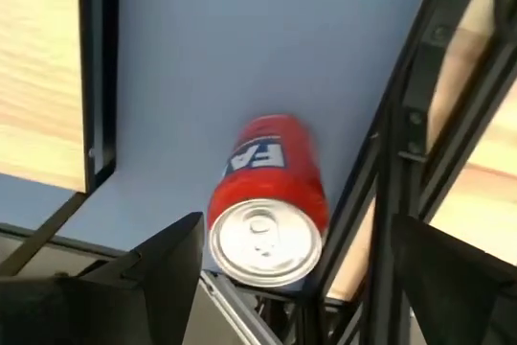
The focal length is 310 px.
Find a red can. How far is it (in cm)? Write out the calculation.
Pixel: (266, 219)
Opposite edges: (212, 200), (325, 200)
Size in the image = 325 - 212 = 113 px
Physical size ~ 5.8 cm
Depth = focal length * physical size / size in the image = 310 * 5.8 / 113 = 15.9 cm
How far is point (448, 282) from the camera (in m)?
0.074
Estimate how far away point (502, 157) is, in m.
0.235
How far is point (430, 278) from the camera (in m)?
0.081
